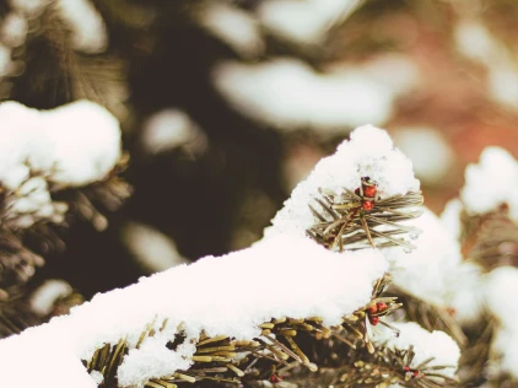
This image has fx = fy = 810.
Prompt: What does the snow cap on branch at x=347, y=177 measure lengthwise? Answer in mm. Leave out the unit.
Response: 55

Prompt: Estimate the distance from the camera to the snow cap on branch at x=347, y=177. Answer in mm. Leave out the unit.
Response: 286

